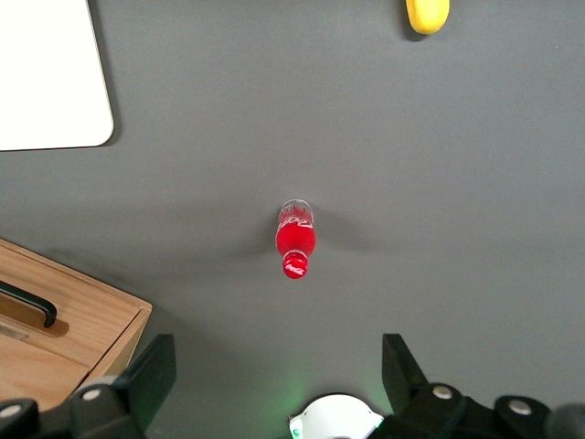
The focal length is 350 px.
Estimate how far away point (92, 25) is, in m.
0.47
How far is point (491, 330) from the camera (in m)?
0.63
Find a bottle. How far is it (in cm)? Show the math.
Location: (295, 233)
Edge pixels: (276, 239), (314, 239)
Size in pixels = 314 - 276 = 38 px
True size ~ 4.7 cm
Depth = focal length * true size / size in pixels = 350 * 4.7 / 38 = 43.3 cm
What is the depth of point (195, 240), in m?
0.57
